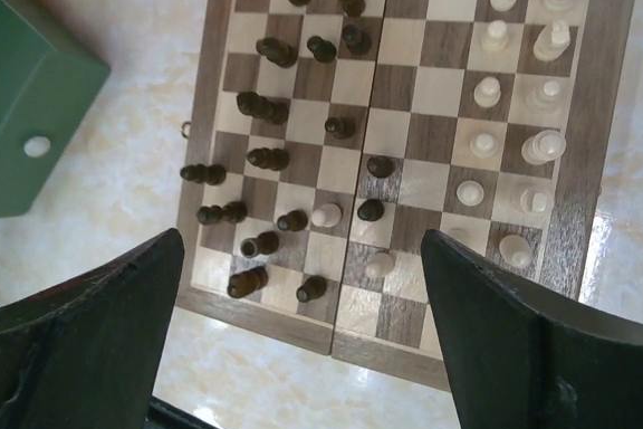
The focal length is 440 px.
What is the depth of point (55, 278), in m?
0.435
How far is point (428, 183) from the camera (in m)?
0.286
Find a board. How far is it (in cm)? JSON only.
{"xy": [406, 95], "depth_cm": 29.1}
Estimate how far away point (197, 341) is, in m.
0.377
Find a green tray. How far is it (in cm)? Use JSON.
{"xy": [29, 82], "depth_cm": 35.1}
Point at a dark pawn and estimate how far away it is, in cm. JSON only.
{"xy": [252, 279], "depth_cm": 30.6}
